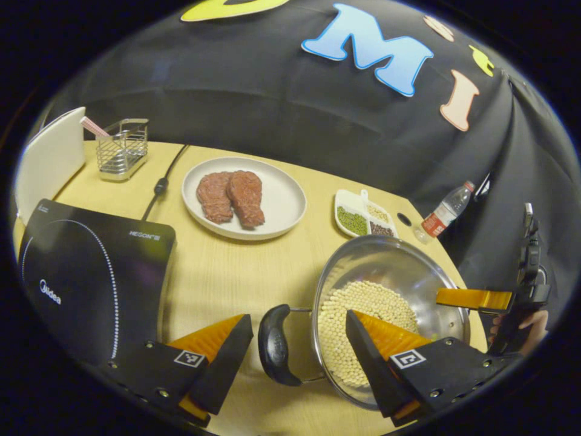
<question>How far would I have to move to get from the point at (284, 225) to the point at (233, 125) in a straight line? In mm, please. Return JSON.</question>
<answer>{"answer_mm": 359}</answer>
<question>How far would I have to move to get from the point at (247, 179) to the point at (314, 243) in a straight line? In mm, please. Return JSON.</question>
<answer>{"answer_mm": 175}</answer>
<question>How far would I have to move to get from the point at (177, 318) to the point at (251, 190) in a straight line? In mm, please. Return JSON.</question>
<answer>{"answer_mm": 252}</answer>
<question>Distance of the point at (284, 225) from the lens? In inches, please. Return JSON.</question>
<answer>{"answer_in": 12.2}</answer>
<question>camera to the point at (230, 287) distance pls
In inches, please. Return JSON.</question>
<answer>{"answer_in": 8.2}</answer>
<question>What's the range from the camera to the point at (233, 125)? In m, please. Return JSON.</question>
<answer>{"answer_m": 0.452}</answer>
